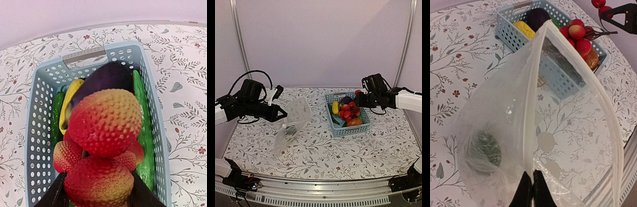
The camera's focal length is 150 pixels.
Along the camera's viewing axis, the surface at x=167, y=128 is 25.0 centimetres out.
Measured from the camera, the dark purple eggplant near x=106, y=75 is 22.8 centimetres away.
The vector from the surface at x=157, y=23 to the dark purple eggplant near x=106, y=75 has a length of 26.3 centimetres.
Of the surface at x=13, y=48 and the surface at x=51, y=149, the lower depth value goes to the surface at x=51, y=149.
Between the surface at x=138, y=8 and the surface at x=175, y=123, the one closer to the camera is the surface at x=175, y=123.
